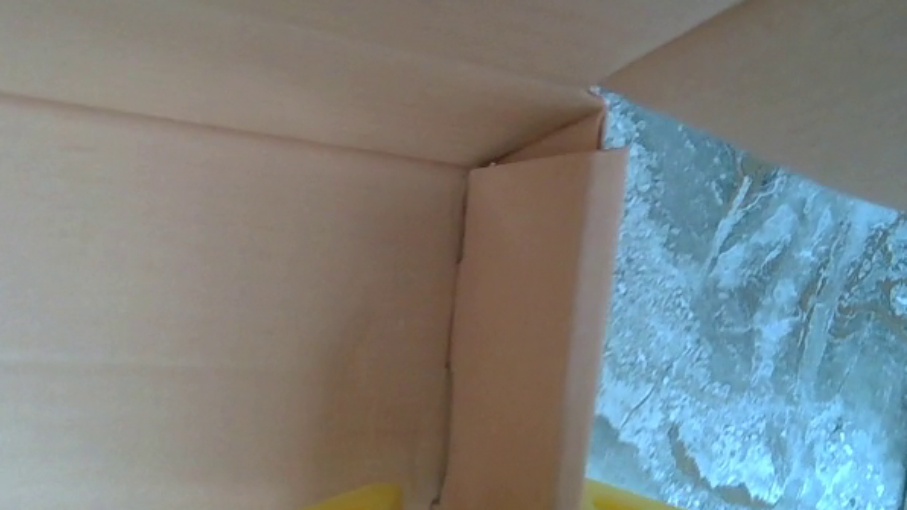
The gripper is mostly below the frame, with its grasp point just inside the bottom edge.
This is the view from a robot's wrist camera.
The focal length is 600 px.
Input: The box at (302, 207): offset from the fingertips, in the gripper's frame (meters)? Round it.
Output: left 0.03, then up 0.04, then forward 0.03
